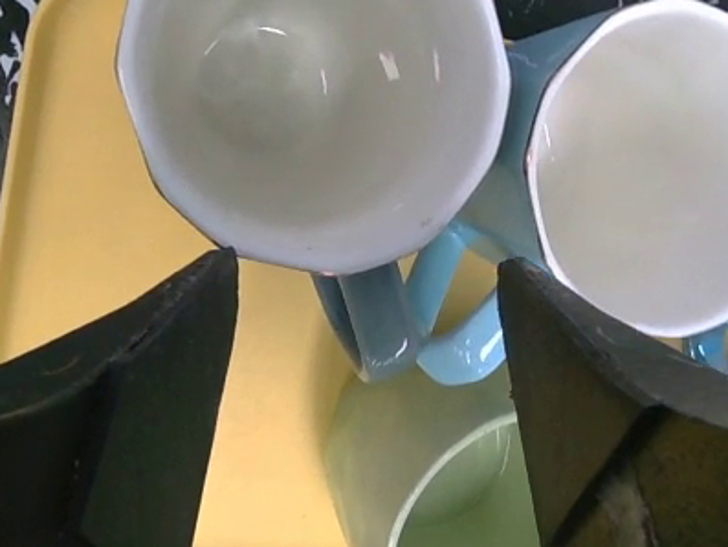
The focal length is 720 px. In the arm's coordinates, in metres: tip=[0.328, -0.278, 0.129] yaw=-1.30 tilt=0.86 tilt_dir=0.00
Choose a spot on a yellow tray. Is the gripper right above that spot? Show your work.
Yellow tray: pixel (88, 235)
Going straight down, the gripper lands at: (365, 275)
Error right in the picture ≈ -0.063 m
Error up in the picture ≈ -0.005 m, after correcting for the viewing angle (in raw pixels, the point is above the landing spot)
Picture right, in the arm's axes = (cos(yaw), sin(yaw)) = (cos(-1.30), sin(-1.30)) = (0.267, -0.964)
Picture up, in the arm's axes = (-sin(yaw), cos(yaw)) = (0.964, 0.267)
Move = error right · picture right + error up · picture up = -0.063 · (0.267, -0.964) + (-0.005) · (0.964, 0.267) = (-0.022, 0.059) m
Goal = tip + move = (0.328, -0.278) + (-0.022, 0.059) = (0.306, -0.219) m
Length of the move = √((-0.022)² + 0.059²) = 0.063 m
Lined up (within 0.02 m)? 0.063 ≥ 0.02, so no
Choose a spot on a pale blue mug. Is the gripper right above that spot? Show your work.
Pale blue mug: pixel (648, 177)
Going straight down, the gripper lands at: (365, 275)
Error right in the picture ≈ 0.074 m
Error up in the picture ≈ 0.020 m
Picture right, in the arm's axes = (cos(yaw), sin(yaw)) = (cos(-1.30), sin(-1.30)) = (0.267, -0.964)
Picture up, in the arm's axes = (-sin(yaw), cos(yaw)) = (0.964, 0.267)
Move = error right · picture right + error up · picture up = 0.074 · (0.267, -0.964) + 0.020 · (0.964, 0.267) = (0.039, -0.066) m
Goal = tip + move = (0.328, -0.278) + (0.039, -0.066) = (0.367, -0.344) m
Length of the move = √(0.039² + (-0.066)²) = 0.077 m
Lined up (within 0.02 m)? 0.077 ≥ 0.02, so no
